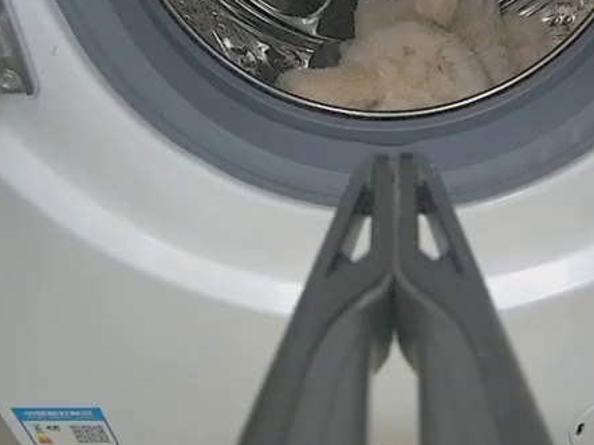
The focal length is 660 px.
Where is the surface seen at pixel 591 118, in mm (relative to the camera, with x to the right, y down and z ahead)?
(164, -57, 344)

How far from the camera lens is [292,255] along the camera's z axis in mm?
442

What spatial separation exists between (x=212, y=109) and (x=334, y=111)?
10.8cm

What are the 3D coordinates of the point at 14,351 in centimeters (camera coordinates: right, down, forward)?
(-19.1, 8.7, 50.0)

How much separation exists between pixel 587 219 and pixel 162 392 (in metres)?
0.33

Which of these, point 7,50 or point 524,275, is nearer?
point 7,50

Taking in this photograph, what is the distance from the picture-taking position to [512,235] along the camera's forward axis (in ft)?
1.35

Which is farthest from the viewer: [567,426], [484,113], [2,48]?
[567,426]

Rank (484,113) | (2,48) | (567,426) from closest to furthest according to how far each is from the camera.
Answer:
(2,48) → (484,113) → (567,426)

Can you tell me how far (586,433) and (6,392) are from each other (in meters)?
0.45

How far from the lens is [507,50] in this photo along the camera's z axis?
1.844 ft

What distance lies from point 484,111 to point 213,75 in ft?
0.59

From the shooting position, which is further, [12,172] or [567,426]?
[567,426]

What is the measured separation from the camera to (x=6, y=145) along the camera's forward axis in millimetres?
392

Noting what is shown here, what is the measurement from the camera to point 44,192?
0.41 m

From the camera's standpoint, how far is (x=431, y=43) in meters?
0.51

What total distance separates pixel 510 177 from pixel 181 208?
0.20m

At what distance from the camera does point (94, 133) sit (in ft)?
1.28

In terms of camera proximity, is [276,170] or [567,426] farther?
[567,426]

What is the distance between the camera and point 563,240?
0.41m

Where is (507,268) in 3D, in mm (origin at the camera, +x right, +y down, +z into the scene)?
(139, 32, 428)

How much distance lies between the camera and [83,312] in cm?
46.5

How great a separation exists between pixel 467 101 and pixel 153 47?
8.35 inches
